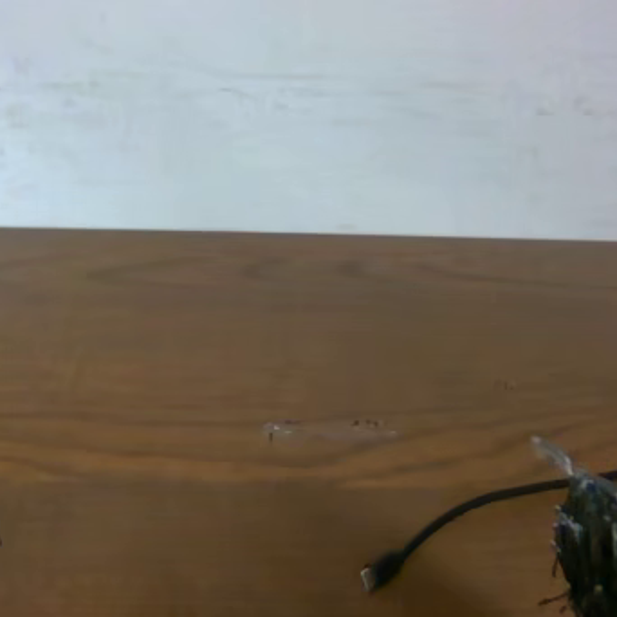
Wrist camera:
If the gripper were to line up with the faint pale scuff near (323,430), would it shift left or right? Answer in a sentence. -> The faint pale scuff near (323,430) lies to the gripper's right.
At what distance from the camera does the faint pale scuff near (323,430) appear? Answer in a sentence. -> Seen from the camera, the faint pale scuff near (323,430) lies at a depth of 36 cm.
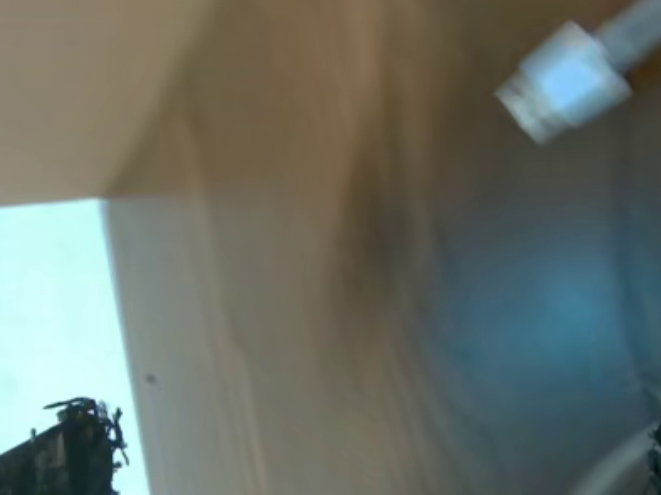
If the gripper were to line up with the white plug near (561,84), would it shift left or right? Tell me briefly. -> The white plug near (561,84) lies to the gripper's right.
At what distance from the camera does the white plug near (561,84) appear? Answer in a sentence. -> Seen from the camera, the white plug near (561,84) lies at a depth of 12 cm.
